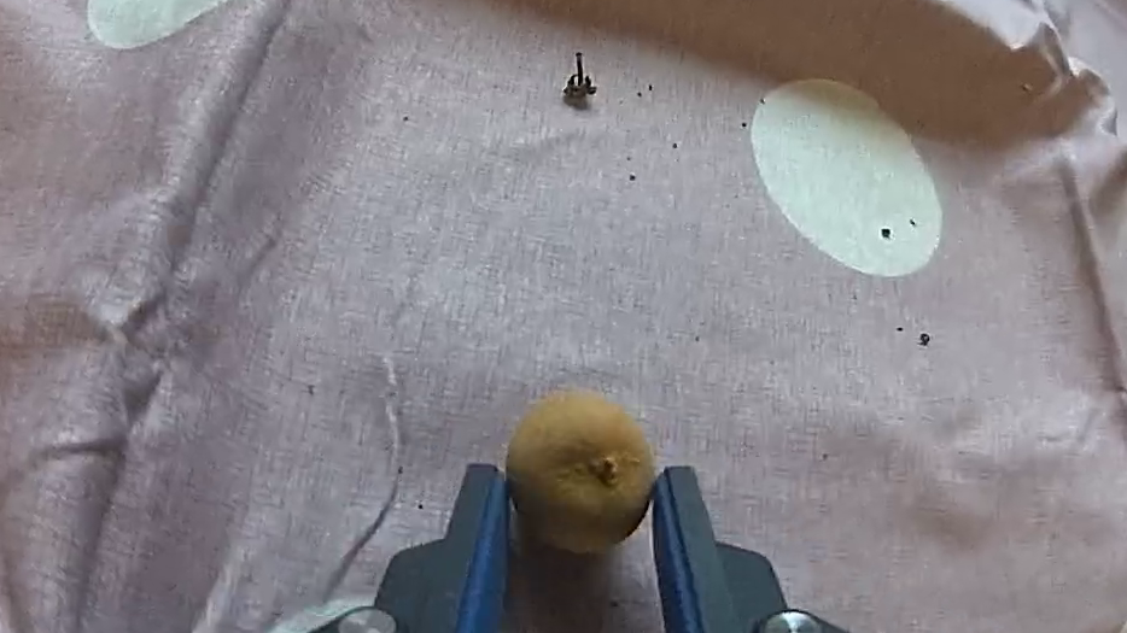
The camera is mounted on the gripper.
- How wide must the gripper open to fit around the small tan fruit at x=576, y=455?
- 0.023 meters
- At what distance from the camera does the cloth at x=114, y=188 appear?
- 0.101 meters
